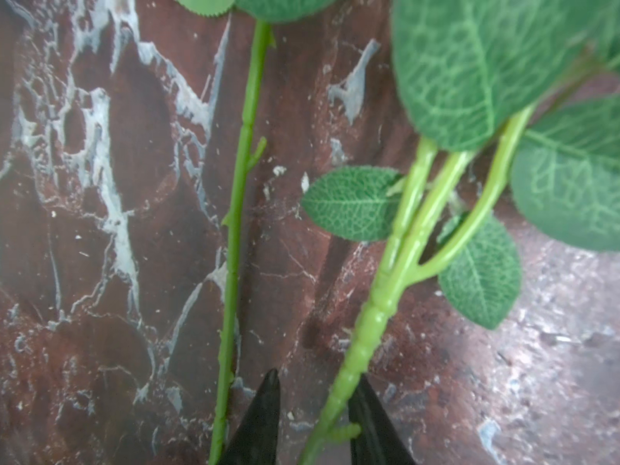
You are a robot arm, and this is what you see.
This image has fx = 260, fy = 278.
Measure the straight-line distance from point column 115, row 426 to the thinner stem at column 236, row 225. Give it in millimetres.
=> roughly 151 millimetres
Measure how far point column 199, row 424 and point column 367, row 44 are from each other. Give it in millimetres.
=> About 180 millimetres, straight-line.
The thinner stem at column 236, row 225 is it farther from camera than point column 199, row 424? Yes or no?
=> No
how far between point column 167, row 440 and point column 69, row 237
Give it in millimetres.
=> approx 126 millimetres
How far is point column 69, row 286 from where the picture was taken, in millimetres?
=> The depth is 165 millimetres.
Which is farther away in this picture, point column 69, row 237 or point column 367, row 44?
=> Point column 69, row 237 is farther.
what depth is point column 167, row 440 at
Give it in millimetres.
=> Maybe 146 millimetres.
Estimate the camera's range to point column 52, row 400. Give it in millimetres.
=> About 184 millimetres.
